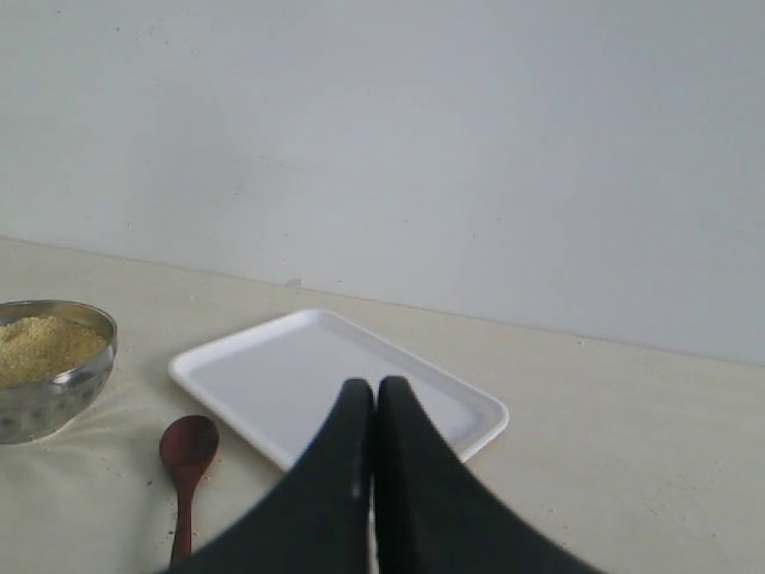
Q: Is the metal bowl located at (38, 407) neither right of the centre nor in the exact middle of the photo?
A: Yes
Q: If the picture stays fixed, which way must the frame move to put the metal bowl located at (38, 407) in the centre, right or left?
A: Left
